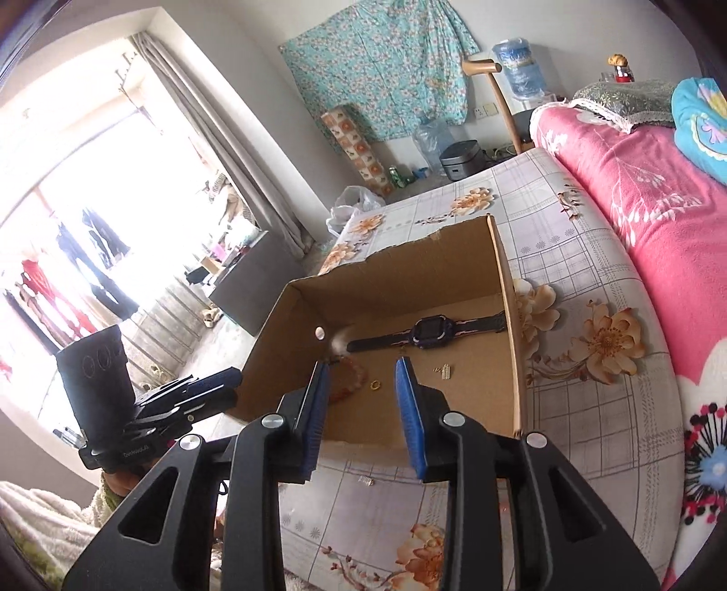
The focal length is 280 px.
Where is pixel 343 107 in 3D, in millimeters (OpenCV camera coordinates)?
(-130, -1455, 1738)

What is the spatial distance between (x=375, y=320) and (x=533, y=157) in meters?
0.497

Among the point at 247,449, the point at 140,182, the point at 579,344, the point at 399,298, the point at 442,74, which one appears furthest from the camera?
the point at 140,182

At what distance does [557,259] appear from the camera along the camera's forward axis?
11.51 inches

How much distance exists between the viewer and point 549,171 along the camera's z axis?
40.2 centimetres

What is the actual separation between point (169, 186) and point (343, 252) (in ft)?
8.279

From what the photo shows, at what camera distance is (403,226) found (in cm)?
58.9

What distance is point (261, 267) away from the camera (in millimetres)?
1634

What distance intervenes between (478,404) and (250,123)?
1920 millimetres

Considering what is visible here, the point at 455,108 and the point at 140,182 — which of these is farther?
the point at 140,182

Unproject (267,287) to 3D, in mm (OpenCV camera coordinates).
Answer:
(-581, -80, 1679)

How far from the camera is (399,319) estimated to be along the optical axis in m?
0.396

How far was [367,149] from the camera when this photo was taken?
1.845m

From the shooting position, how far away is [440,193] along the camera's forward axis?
0.615 metres

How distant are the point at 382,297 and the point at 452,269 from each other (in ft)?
0.350

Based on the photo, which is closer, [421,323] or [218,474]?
[218,474]

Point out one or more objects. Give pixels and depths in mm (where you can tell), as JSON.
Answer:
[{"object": "bed", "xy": [591, 409]}, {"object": "gold ring", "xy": [374, 385]}, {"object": "small gold charm", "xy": [444, 372], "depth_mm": 295}]

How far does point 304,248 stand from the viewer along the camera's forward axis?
2046 millimetres
